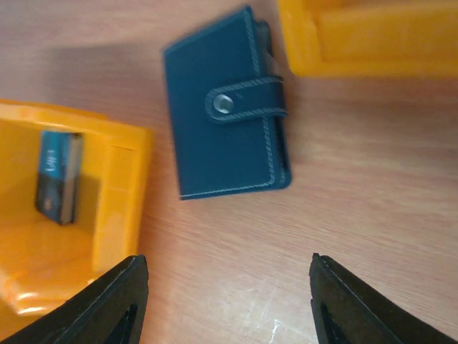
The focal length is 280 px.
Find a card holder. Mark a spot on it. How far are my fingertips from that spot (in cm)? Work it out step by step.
Where the fingertips would meet: pixel (228, 269), depth ≈ 9.5 cm
Card holder: pixel (227, 107), depth ≈ 15.8 cm
Ahead = object depth − fingertip depth = 15.8 − 9.5 = 6.3 cm
Right of the fingertips ≈ 0.0 cm
Down from the fingertips ≈ -6.9 cm
Straight-line distance = √(ahead² + right² + down²) = √(6.3² + 0.0² + (-6.9)²) = 9.3 cm
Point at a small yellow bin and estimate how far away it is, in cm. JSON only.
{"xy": [50, 259], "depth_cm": 22.9}
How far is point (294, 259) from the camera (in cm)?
16.4
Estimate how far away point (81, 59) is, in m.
0.267
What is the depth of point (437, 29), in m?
0.094
